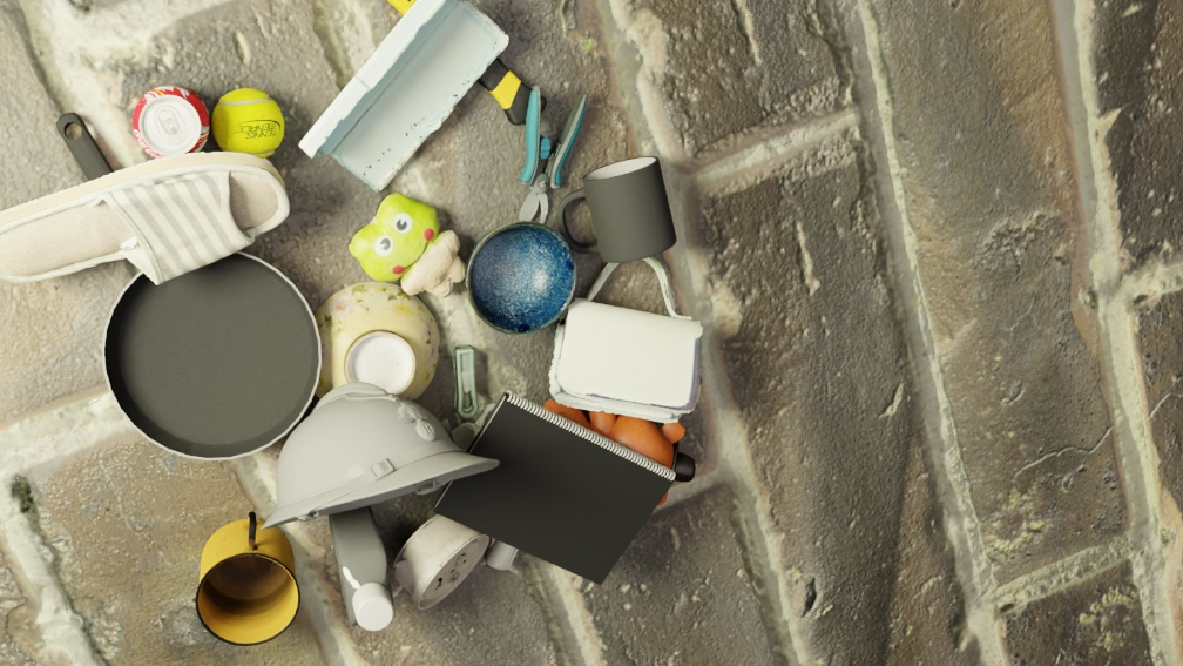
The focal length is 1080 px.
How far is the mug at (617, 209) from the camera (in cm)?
109.3
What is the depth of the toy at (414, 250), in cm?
107.0
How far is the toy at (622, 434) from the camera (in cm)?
115.2
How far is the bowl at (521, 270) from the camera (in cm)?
109.0
